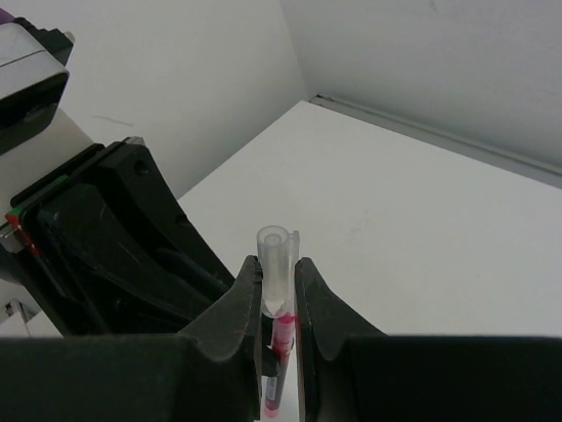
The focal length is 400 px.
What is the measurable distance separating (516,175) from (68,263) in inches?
24.13

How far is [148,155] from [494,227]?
1.645 ft

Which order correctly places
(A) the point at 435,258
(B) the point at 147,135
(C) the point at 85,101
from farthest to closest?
(B) the point at 147,135 > (C) the point at 85,101 > (A) the point at 435,258

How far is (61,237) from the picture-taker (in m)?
0.152

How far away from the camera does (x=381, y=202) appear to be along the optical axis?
2.077 feet

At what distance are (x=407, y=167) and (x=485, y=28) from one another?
9.05 inches

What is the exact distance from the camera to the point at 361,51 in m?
0.781

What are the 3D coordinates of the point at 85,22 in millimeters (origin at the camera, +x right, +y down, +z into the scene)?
(-322, -311, 655)

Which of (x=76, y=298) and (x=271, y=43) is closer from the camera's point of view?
(x=76, y=298)

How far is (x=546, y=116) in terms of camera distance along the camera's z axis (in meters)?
0.576

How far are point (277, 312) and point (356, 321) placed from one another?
0.082 meters

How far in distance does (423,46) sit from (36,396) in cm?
74.1

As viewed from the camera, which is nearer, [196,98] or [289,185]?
[289,185]

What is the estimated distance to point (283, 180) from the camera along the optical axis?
740 millimetres

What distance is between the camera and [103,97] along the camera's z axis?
2.372 feet

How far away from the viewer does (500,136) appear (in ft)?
2.163

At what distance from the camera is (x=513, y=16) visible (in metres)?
0.524

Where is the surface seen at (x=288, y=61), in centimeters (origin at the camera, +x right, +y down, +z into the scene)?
(1.7, -35.6, 95.3)

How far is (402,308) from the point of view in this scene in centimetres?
50.6

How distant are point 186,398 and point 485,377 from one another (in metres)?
0.031

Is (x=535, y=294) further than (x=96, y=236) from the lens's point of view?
Yes

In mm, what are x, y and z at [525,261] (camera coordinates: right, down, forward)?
(306, 63, 497)

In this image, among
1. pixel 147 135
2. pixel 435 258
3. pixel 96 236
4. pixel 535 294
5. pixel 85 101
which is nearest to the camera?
pixel 96 236
